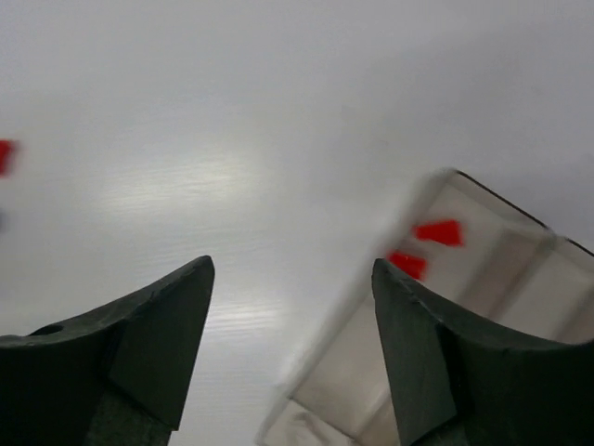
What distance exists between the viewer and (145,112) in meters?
0.300

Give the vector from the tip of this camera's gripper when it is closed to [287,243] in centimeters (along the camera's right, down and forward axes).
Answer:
(-0.9, 0.0, 15.0)

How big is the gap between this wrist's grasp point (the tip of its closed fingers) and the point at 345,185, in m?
0.154

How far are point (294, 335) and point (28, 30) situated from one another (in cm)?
34.0

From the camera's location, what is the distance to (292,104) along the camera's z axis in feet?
0.946

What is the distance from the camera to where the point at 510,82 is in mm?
271

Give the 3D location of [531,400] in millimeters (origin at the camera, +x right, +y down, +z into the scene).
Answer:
(32, 25, 50)

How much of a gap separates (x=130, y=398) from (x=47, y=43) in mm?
340

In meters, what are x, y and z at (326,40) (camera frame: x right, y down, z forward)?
(0.017, -0.140, 0.281)

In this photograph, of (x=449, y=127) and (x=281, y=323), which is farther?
(x=281, y=323)

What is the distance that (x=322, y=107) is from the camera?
0.286 m

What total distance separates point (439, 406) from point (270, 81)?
26.6cm

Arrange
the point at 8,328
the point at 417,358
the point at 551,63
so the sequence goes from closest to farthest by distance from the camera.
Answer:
the point at 417,358 < the point at 551,63 < the point at 8,328

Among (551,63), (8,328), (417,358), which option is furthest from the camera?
(8,328)

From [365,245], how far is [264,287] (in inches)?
3.54

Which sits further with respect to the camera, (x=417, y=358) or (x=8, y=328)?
(x=8, y=328)

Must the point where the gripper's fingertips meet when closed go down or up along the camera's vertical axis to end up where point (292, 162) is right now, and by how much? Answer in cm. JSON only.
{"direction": "up", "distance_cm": 6.6}

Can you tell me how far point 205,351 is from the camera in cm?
31.5

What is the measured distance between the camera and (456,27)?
271mm

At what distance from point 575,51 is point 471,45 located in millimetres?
75

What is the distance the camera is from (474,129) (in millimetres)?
277

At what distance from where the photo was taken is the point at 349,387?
306 mm

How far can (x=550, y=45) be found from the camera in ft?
0.871

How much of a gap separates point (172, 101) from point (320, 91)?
0.400ft

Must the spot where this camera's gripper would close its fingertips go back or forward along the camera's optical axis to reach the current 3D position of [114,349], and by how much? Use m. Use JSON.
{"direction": "back", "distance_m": 0.074}

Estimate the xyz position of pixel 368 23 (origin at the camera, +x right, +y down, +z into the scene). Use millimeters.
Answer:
(49, -151, 277)
